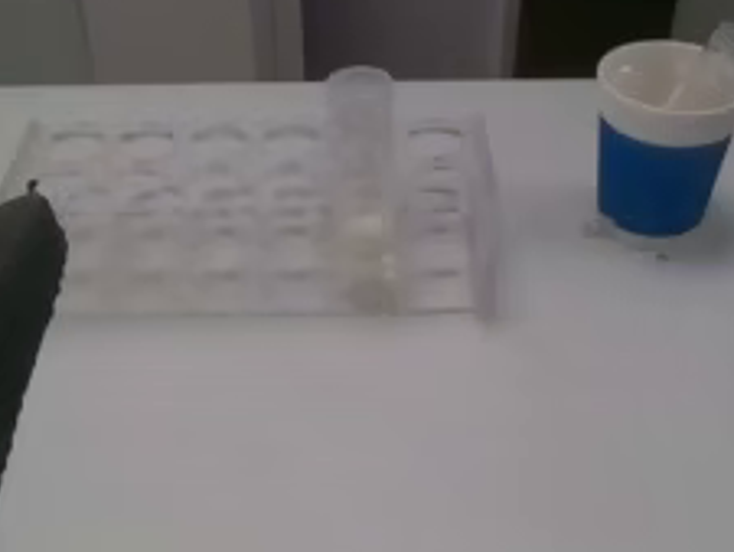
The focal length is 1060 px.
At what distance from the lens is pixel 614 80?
0.55 metres

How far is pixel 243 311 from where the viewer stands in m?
0.53

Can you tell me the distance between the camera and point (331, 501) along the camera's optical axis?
0.44m

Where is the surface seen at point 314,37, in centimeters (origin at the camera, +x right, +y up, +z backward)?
(-7.1, 32.7, -146.6)

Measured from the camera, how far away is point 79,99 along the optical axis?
0.70 metres

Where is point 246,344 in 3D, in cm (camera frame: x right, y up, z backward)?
(-5.9, -3.4, -51.8)

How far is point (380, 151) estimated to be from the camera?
0.50m

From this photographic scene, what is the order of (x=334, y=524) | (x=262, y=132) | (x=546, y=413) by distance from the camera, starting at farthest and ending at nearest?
1. (x=262, y=132)
2. (x=546, y=413)
3. (x=334, y=524)

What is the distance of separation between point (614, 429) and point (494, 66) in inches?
36.31

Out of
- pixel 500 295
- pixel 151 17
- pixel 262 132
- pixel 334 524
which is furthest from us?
pixel 151 17

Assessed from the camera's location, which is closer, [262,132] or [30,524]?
[30,524]

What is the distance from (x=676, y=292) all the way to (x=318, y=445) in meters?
0.21

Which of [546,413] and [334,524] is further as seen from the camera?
[546,413]

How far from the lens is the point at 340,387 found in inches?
19.50

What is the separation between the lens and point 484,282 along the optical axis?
54.1cm

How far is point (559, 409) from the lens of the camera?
0.48 metres

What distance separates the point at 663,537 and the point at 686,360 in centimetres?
10.9

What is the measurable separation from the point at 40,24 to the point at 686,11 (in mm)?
959

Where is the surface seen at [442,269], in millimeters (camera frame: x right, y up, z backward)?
(39, 3, -553)

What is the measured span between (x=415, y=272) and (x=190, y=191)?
13.6 centimetres

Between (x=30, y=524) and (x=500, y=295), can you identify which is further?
(x=500, y=295)

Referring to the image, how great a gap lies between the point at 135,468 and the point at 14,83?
1179 mm

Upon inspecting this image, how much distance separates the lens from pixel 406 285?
0.54m
